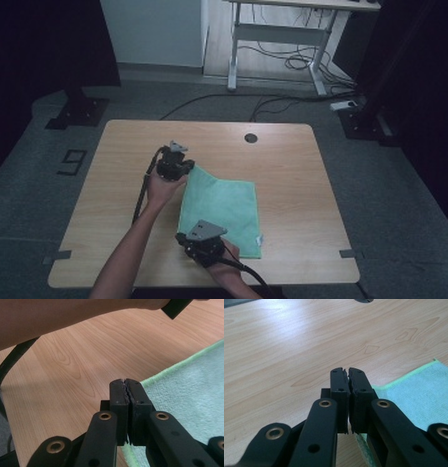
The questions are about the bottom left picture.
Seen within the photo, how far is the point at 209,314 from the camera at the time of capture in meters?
0.339

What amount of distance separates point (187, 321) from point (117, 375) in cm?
21.4

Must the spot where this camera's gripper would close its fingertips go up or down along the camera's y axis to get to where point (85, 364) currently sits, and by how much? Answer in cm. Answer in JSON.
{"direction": "up", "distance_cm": 3.5}

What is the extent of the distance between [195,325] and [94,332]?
205mm

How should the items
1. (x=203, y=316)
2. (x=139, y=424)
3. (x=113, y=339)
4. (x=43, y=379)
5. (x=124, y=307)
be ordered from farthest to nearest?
(x=203, y=316) > (x=113, y=339) > (x=43, y=379) > (x=124, y=307) > (x=139, y=424)

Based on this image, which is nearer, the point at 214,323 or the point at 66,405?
the point at 66,405

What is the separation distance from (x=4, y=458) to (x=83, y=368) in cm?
24.8

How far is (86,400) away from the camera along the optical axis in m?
0.192

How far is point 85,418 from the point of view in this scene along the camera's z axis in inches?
6.94

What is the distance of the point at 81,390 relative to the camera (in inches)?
8.00

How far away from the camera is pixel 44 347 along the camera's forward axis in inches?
10.61

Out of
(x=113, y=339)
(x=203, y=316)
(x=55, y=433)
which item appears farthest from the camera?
(x=203, y=316)

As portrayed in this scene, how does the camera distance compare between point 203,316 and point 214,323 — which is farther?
point 203,316

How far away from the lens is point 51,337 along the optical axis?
11.39 inches

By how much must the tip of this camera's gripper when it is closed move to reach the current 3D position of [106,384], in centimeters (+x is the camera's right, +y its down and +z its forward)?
(-1.6, -0.4, 9.6)

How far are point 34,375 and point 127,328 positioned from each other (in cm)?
19.3

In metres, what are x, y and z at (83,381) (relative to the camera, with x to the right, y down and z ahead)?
(-0.041, -0.001, 0.213)

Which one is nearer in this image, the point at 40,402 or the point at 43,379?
the point at 40,402

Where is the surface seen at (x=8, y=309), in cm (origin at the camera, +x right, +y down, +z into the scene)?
(-8.2, -5.8, 11.8)

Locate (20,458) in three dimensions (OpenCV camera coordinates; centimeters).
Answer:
(-9.0, 7.5, 14.9)

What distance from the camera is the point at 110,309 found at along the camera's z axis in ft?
0.456

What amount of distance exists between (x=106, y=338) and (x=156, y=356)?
0.327 ft

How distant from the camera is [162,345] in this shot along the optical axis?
10.43 inches

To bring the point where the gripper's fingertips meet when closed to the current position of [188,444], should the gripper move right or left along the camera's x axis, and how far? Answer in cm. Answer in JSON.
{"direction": "right", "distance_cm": 1.9}

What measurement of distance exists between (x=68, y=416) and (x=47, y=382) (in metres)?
0.066

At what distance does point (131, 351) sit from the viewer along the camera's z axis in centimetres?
25.5

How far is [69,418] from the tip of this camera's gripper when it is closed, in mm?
93
